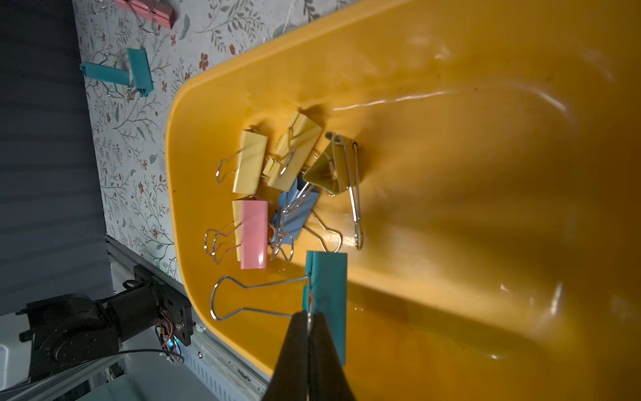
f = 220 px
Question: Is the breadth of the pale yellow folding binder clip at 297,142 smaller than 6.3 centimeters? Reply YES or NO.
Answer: YES

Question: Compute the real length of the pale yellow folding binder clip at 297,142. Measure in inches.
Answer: 2.0 inches

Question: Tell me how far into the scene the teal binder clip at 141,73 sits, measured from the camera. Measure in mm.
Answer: 304 millimeters

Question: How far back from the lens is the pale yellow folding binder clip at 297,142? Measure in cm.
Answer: 15.8 centimeters

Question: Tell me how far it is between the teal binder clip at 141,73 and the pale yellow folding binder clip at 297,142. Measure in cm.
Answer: 28.9 centimeters

